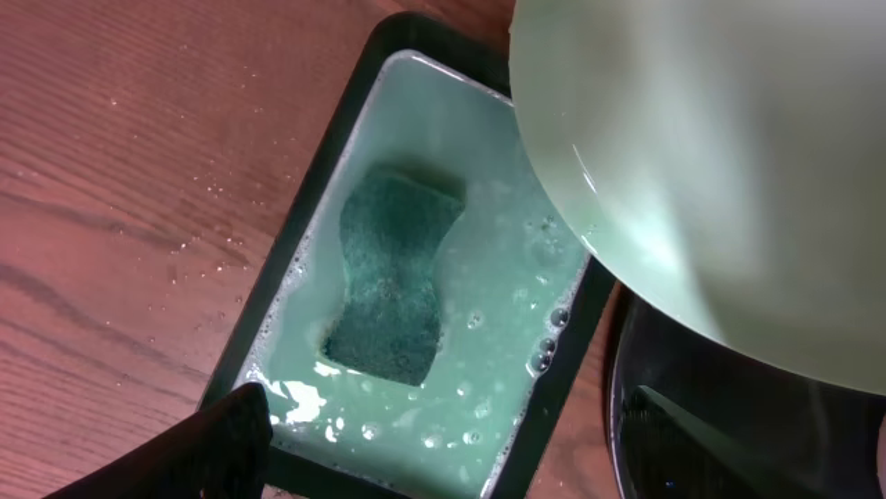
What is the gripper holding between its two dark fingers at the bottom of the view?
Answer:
Nothing that can be seen
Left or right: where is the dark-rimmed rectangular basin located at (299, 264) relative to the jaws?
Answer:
left
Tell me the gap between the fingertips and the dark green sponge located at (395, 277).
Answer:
About 186 millimetres from the dark green sponge located at (395, 277).
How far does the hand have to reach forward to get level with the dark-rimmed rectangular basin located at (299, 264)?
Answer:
Around 168 millimetres to go.
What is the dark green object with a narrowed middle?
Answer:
A sponge
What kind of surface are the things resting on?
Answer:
They are on a reddish-brown wood-grain surface with water droplets on it.
